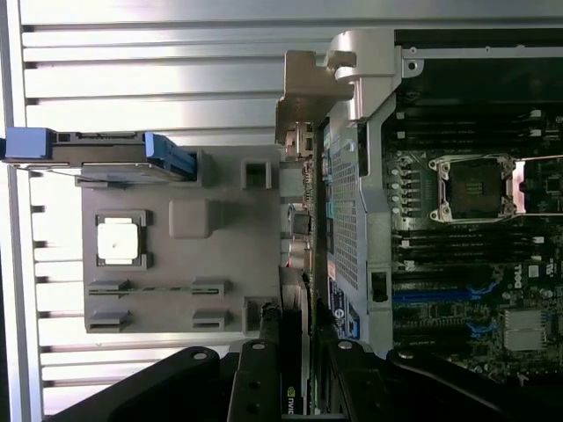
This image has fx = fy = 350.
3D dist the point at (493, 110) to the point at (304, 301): 35.4 centimetres
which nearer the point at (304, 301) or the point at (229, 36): the point at (304, 301)
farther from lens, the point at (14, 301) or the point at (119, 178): the point at (14, 301)
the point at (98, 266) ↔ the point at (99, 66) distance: 22.3 centimetres
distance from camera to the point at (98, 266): 36.9 centimetres
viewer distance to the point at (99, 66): 38.5 centimetres
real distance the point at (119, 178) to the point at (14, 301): 20.6 centimetres
